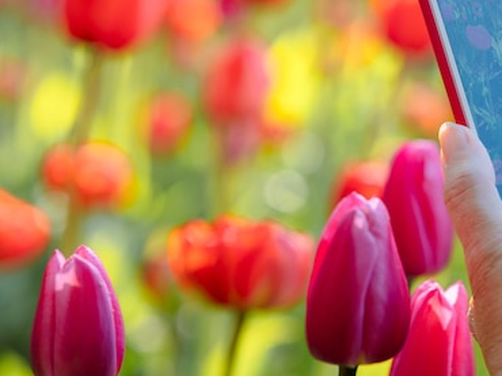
How far away does the point at (468,164) sit from the point where this was shot?
Answer: 68.2 cm
What's the distance to the tulip at (357,288) from the camera position?
Answer: 68.0 cm
I need to know: is the point at (418,240) over 110 cm from the camera? Answer yes or no.
Answer: no
What's the depth of the point at (217,238) in this frame?
Answer: 82.5 cm
